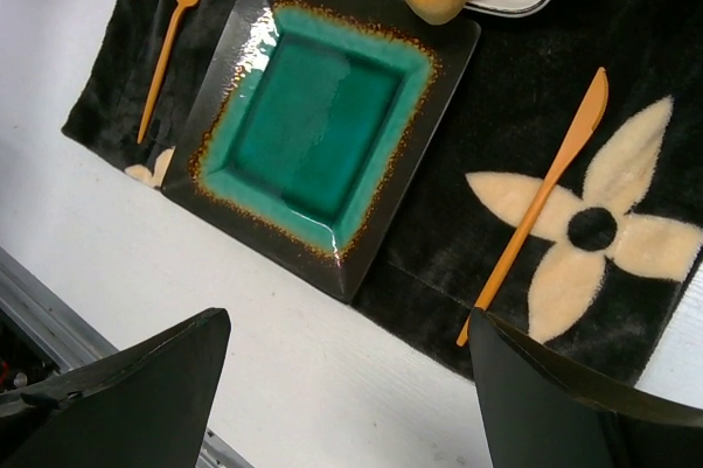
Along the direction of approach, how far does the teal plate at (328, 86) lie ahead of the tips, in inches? Around 9.6 inches forward.
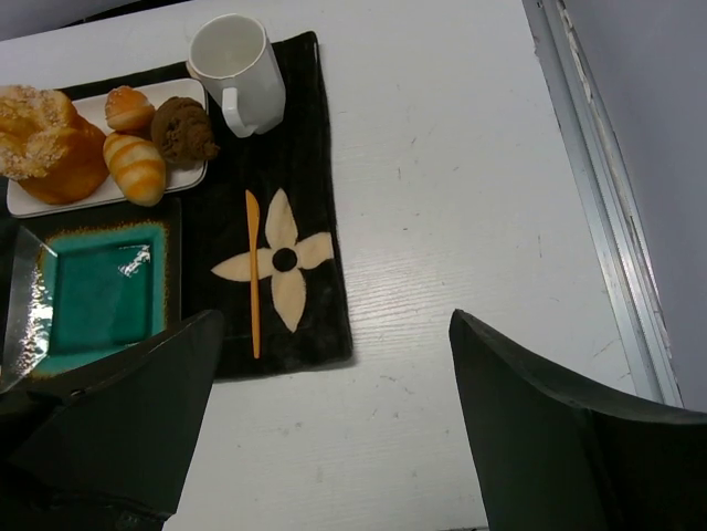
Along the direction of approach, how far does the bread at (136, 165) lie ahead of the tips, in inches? Around 11.9 inches forward.
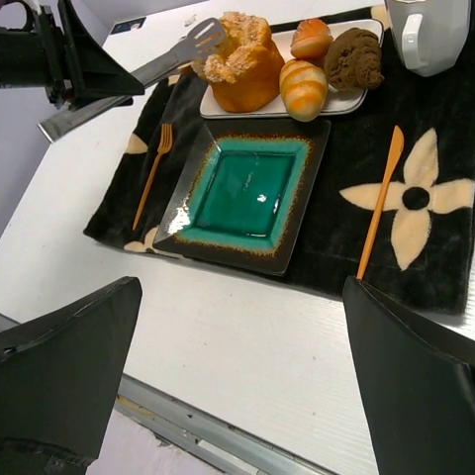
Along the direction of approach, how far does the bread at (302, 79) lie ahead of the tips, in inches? Around 14.6 inches forward.
